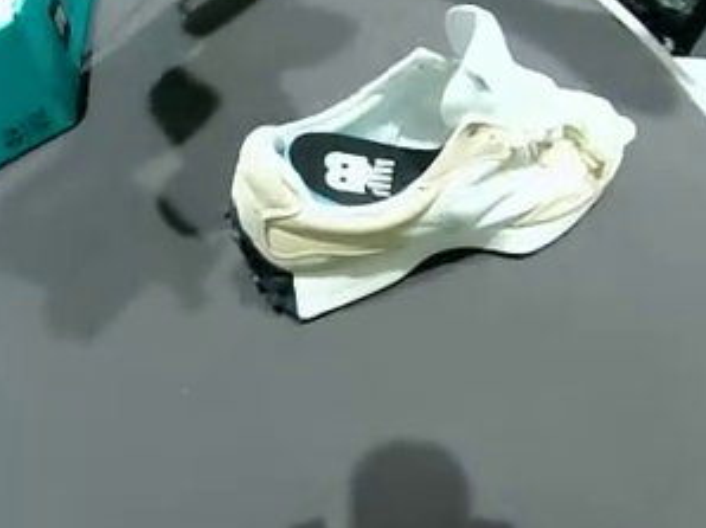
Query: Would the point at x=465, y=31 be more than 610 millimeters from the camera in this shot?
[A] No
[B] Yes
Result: A
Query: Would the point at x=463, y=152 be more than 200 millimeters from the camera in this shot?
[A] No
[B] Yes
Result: B
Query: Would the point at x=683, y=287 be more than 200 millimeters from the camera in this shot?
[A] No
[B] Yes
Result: B
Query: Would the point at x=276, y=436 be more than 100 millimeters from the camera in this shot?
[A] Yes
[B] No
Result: A
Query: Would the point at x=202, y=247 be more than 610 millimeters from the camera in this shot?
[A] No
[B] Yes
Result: A
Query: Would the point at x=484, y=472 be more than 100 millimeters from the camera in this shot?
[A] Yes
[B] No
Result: A
